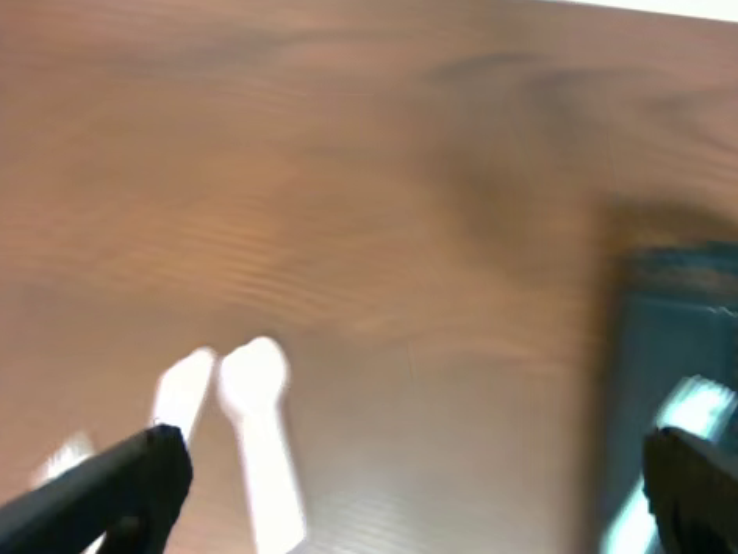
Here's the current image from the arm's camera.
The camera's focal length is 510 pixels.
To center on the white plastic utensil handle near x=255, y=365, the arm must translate left.
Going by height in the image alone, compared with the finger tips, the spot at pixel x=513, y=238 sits higher.
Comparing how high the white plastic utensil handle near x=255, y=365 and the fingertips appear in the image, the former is higher.
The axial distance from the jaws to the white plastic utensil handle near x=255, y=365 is 272 mm.
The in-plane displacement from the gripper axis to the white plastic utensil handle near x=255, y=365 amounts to 128 mm left and 181 mm down.
